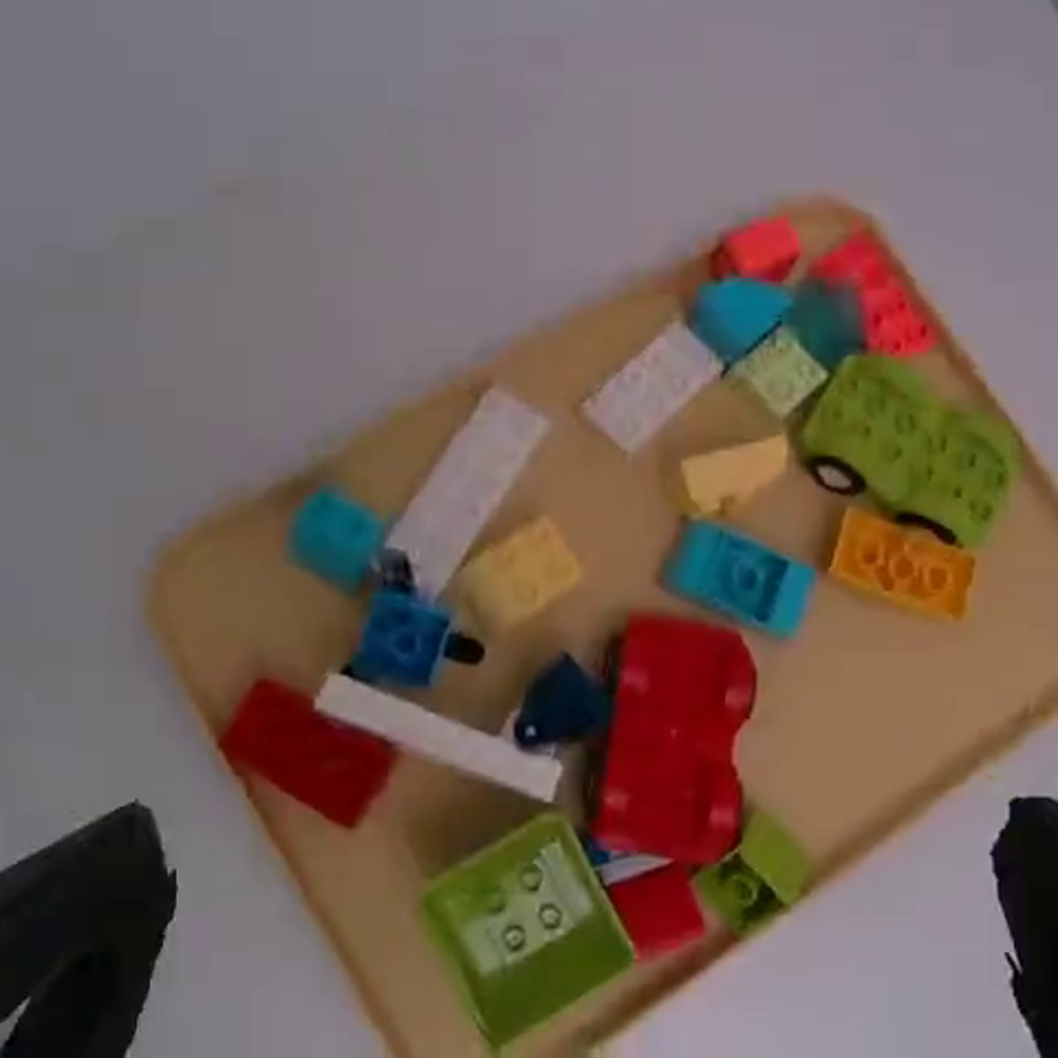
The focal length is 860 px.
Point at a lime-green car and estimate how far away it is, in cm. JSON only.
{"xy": [909, 450], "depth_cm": 38.5}
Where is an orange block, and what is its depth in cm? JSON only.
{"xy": [900, 567], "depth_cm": 37.9}
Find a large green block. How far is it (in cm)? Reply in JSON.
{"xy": [525, 924], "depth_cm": 33.6}
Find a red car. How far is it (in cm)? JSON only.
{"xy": [675, 739], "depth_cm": 34.8}
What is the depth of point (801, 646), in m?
0.388
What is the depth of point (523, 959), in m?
0.333
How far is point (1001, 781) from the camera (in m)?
0.390
